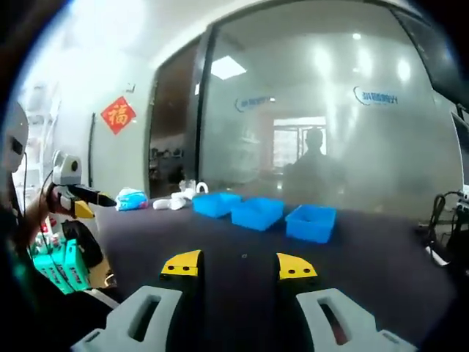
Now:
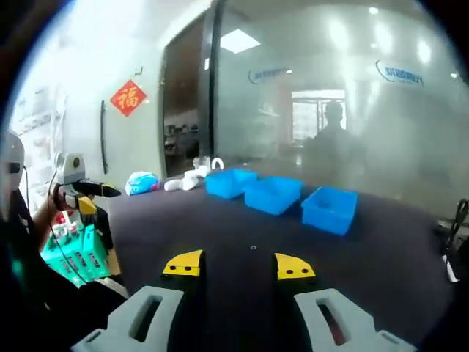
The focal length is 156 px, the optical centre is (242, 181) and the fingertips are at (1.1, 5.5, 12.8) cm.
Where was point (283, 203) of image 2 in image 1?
[268, 220]
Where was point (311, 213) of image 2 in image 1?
[294, 226]
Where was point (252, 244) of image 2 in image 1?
[243, 253]
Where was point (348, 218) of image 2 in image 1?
[328, 230]
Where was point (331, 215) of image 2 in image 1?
[314, 226]
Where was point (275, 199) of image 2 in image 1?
[260, 217]
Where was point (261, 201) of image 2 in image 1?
[247, 218]
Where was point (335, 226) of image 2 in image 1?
[318, 236]
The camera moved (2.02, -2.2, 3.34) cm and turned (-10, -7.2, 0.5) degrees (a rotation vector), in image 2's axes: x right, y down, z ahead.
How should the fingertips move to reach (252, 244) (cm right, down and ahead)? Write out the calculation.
Same point in image 1: (243, 253)
Lens distortion: too large to triangulate
Depth ≈ 27.0 cm
Right of the camera ≈ 1.8 cm
Down from the camera ≈ 11.7 cm
From the fingertips = (right, down, depth) − fingertips = (1.8, 11.7, 27.0) − (1.1, 5.5, 12.8) = (0.7, 6.2, 14.2) cm
Would closing now pinch that exact spot? no
